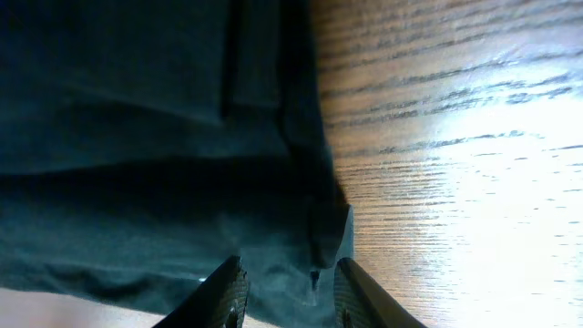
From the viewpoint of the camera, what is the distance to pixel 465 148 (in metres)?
0.07

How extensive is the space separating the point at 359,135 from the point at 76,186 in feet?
0.34

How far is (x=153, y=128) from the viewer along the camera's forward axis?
0.09 meters

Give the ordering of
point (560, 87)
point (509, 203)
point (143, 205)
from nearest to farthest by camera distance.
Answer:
point (560, 87) < point (509, 203) < point (143, 205)

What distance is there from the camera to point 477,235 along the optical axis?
91 millimetres

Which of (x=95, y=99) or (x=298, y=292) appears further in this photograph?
(x=298, y=292)

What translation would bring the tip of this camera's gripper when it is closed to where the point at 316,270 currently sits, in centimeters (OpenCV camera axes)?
(0.9, 0.0, 0.2)

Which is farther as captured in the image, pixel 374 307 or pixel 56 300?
pixel 56 300

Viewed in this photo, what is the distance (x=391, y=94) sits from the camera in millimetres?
69

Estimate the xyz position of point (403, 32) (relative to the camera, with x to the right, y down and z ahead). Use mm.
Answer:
(23, -27, 60)

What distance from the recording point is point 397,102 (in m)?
0.07

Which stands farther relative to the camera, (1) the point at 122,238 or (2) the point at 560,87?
(1) the point at 122,238

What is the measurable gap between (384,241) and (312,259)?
0.03 metres

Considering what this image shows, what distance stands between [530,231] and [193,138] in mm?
103

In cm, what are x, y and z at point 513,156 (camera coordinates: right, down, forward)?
(5.5, -0.2, 7.2)

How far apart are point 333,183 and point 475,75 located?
0.147ft

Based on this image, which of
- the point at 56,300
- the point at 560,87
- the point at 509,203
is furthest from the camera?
the point at 56,300

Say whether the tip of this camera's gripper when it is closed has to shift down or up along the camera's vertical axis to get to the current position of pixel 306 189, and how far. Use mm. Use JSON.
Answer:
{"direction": "up", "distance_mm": 27}

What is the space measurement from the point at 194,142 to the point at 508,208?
0.09 meters

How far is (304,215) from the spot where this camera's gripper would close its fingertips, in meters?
0.02

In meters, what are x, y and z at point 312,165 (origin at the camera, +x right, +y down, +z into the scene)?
(0.007, 0.001, 0.085)

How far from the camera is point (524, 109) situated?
0.07 metres

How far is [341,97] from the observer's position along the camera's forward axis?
72 millimetres

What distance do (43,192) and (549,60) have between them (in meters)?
0.16

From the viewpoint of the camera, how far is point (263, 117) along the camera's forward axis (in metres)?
0.08

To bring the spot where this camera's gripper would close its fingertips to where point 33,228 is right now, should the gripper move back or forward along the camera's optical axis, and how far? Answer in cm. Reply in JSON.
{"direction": "forward", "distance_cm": 2.0}

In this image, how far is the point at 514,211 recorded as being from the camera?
83 millimetres
